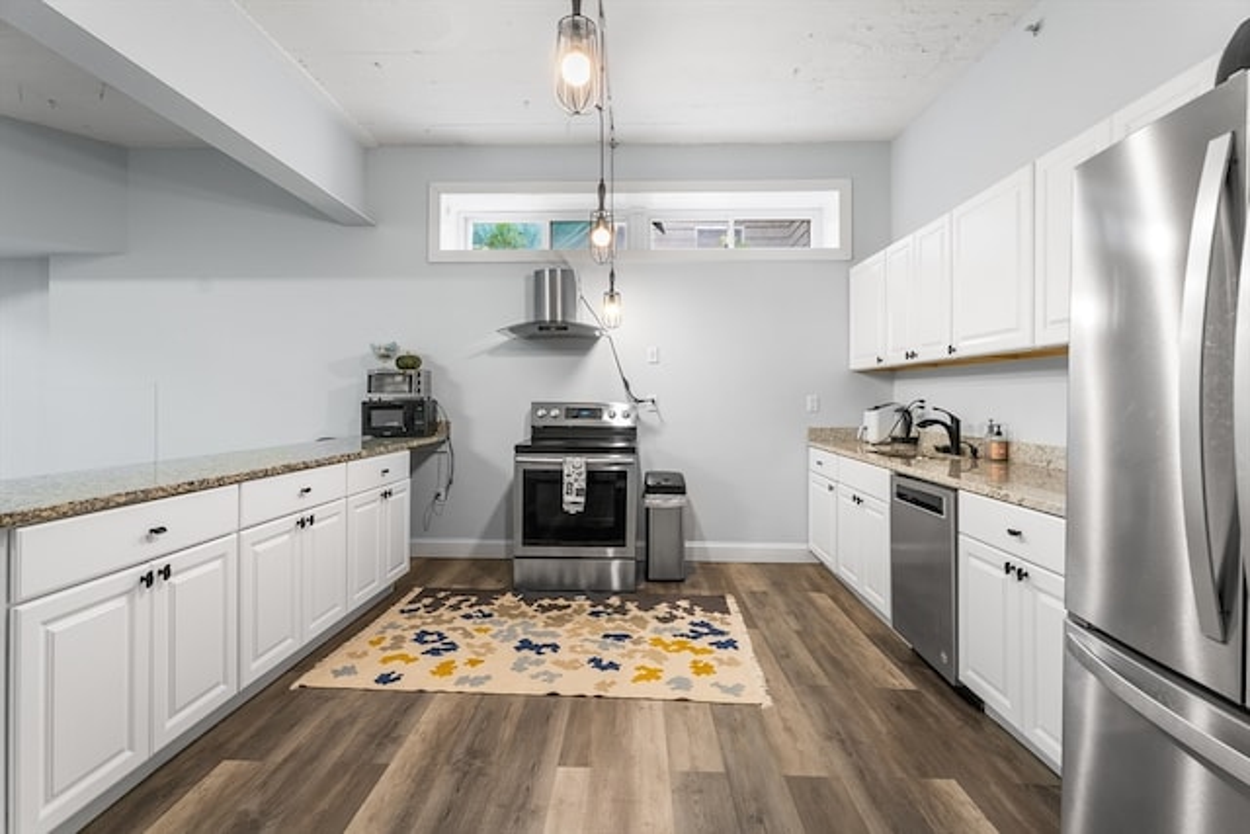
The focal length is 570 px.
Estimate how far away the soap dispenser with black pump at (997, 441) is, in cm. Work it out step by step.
Opposite edges: (993, 419), (993, 461)
Physical span ≈ 20.0 cm
Span in pixels = 461 - 419 = 42 px
Distance = focal length × physical span / span in pixels = 570 × 20.0 / 42 = 271.4 cm
